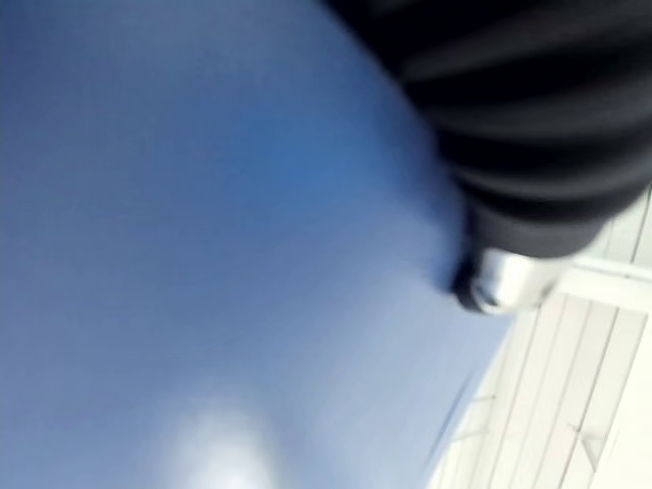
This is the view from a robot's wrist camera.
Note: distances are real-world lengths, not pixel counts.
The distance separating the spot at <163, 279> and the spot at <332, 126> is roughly 5 centimetres.
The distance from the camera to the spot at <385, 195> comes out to 8 centimetres.
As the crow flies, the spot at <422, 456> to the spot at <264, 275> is 18 centimetres.
